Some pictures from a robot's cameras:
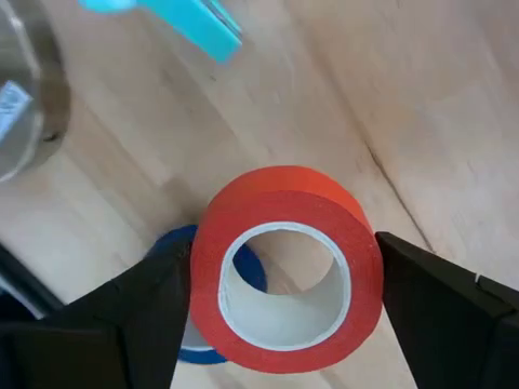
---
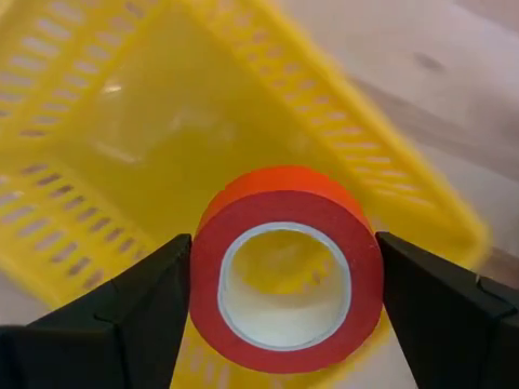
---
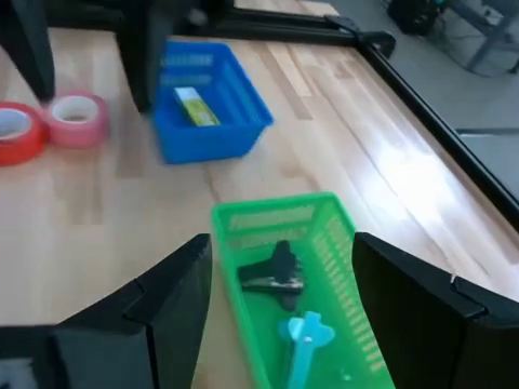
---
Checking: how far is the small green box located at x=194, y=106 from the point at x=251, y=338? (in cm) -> 27.6cm
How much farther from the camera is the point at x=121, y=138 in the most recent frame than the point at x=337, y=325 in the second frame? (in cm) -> 26.1cm
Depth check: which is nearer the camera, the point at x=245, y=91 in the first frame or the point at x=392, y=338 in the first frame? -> the point at x=245, y=91 in the first frame
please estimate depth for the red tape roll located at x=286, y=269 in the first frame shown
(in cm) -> 16.6cm
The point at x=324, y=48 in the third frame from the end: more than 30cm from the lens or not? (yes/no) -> no
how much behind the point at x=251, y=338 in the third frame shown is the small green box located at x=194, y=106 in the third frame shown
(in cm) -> 18.8cm
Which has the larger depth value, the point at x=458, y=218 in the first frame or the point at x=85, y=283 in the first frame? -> the point at x=85, y=283 in the first frame
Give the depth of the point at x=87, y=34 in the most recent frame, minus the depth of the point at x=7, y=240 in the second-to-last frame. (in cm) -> 35.9cm
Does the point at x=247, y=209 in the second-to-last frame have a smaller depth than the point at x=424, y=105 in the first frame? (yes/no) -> yes
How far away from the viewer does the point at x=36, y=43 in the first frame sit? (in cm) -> 12.7cm
